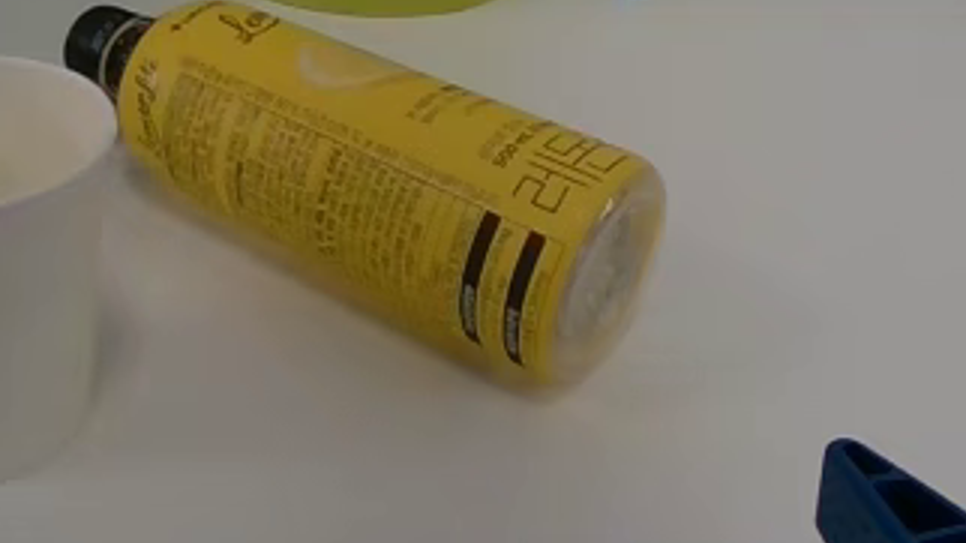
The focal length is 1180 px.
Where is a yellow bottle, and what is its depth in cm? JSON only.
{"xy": [502, 241], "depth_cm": 29.0}
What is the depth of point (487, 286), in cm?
29.3
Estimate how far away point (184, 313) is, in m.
0.340
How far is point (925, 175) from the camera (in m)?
0.441
